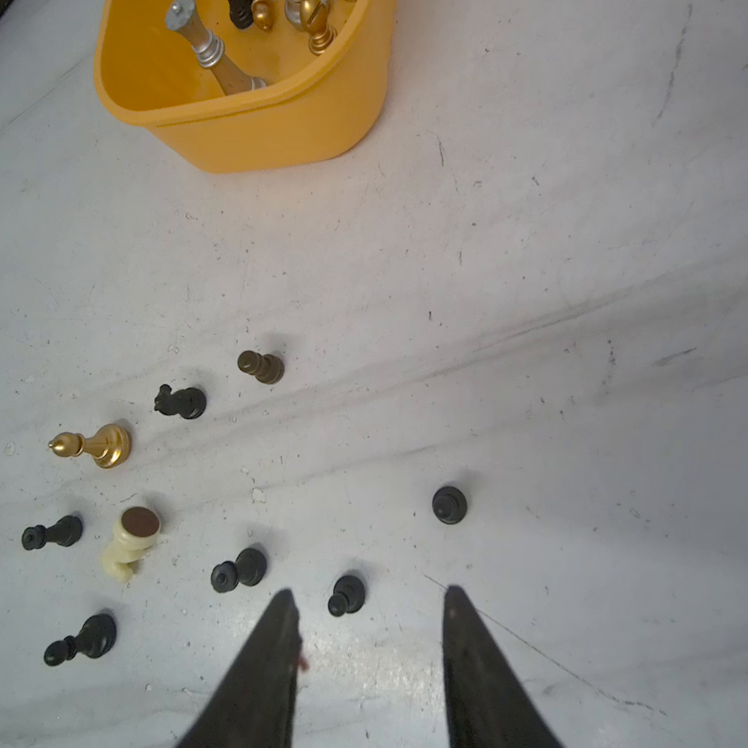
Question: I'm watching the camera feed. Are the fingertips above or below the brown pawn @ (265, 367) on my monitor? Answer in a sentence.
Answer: In the image, the fingertips are below the brown pawn @ (265, 367).

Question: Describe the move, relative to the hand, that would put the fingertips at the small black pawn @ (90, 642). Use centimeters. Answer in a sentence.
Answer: The hand-frame displacement from the fingertips to the small black pawn @ (90, 642) is 15 cm to the left, 14 cm down and 8 cm forward.

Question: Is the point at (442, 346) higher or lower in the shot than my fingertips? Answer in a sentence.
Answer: In the shot, the point at (442, 346) appears higher than the fingertips.

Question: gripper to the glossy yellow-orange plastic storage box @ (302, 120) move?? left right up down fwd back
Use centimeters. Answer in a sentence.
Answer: The displacement from the fingertips to the glossy yellow-orange plastic storage box in the end-effector frame is 3 cm to the left, 10 cm up and 18 cm forward.

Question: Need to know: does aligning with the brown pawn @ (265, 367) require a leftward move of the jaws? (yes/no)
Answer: yes

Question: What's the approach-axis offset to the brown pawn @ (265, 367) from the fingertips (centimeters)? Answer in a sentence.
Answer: In the gripper's forward direction, the gap from the tips to the brown pawn @ (265, 367) measures 14 cm.

